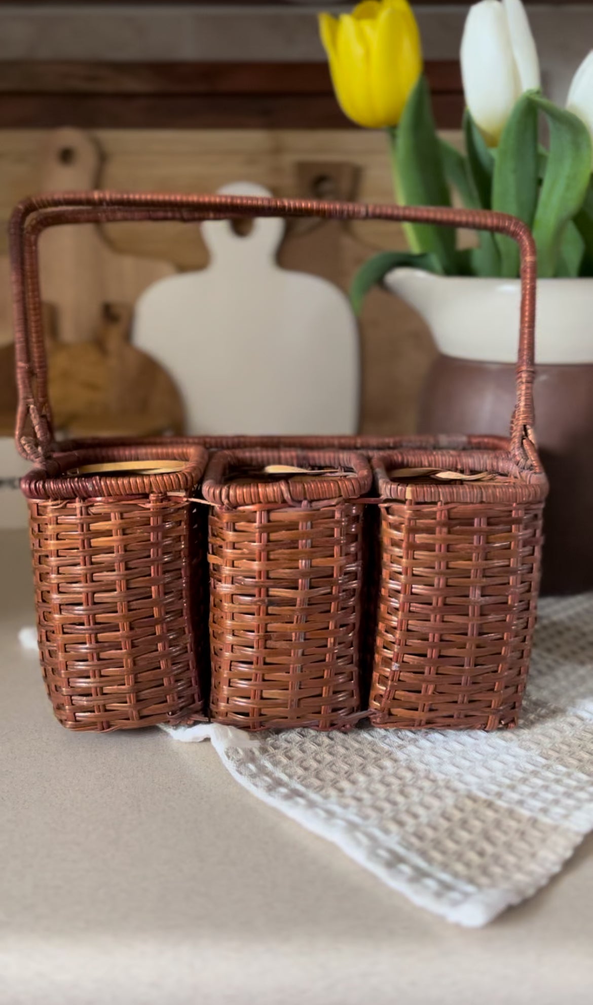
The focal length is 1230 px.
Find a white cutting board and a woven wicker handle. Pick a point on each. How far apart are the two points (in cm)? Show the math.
White cutting board: pixel (253, 339), depth ≈ 91.3 cm
Woven wicker handle: pixel (223, 208), depth ≈ 59.6 cm
Offset in the image plane ≈ 2.1 cm
Depth offset = 91.3 − 59.6 = 31.7 cm
Straight-line distance = √(offset in the image plane² + depth offset²) = √(2.1² + 31.7²) = 31.8 cm
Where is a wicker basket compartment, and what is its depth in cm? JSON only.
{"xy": [117, 587], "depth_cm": 55.7}
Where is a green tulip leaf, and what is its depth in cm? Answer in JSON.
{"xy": [423, 175], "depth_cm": 73.2}
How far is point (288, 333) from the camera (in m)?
0.914
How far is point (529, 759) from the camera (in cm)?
56.6
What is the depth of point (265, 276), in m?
0.901
